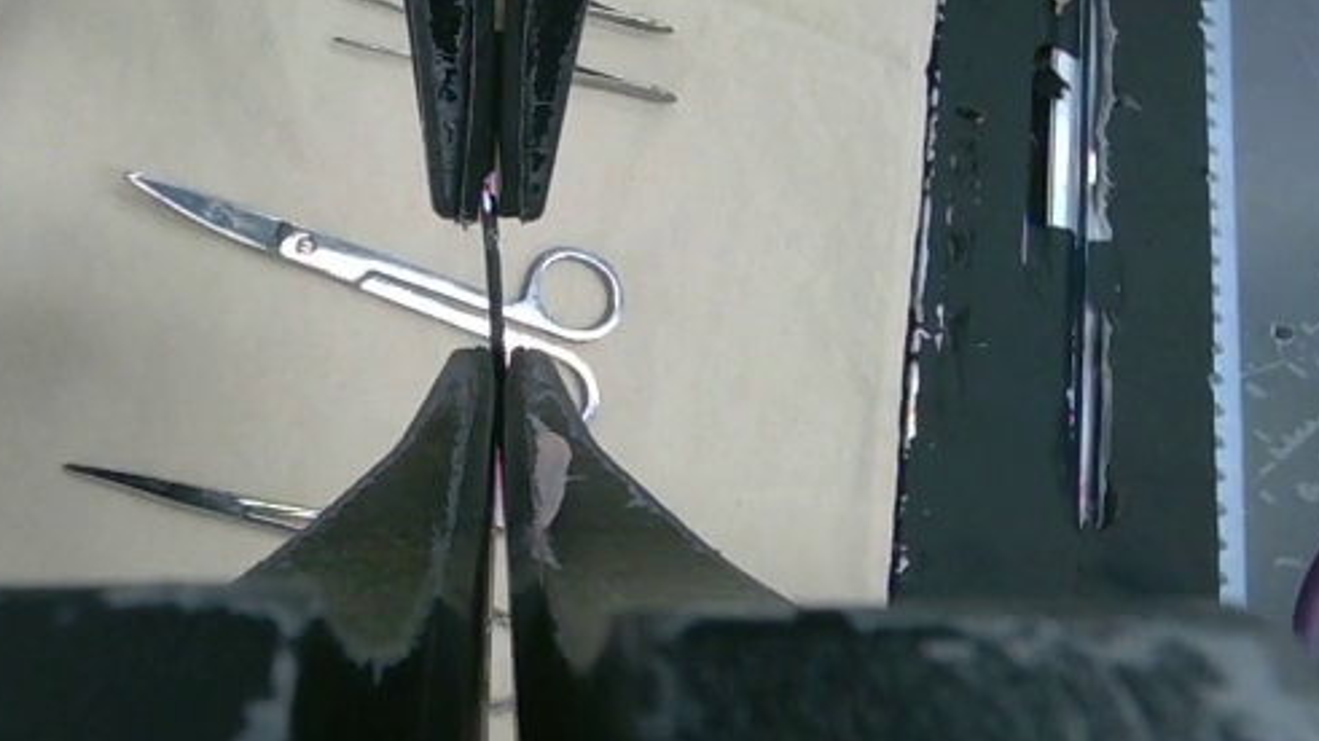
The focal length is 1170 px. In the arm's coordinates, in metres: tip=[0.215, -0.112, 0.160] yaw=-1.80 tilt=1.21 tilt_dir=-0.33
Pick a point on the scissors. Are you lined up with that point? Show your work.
Scissors: pixel (390, 280)
Spot straight below the gripper: (349, 492)
Offset right in the picture ≈ 0.010 m
Offset up in the picture ≈ 0.056 m
Picture right, in the arm's axes = (cos(yaw), sin(yaw)) = (cos(-1.80), sin(-1.80)) = (-0.227, -0.974)
Picture up, in the arm's axes = (-sin(yaw), cos(yaw)) = (0.974, -0.227)
Move = offset right × picture right + offset up × picture up = 0.010 × (-0.227, -0.974) + 0.056 × (0.974, -0.227) = (0.052, -0.022) m
Target = tip + move = (0.215, -0.112) + (0.052, -0.022) = (0.267, -0.134) m
Distance to move = √(0.052² + (-0.022)²) = 0.056 m
Lined up (within 0.02 m)? 0.056 ≥ 0.02, so no
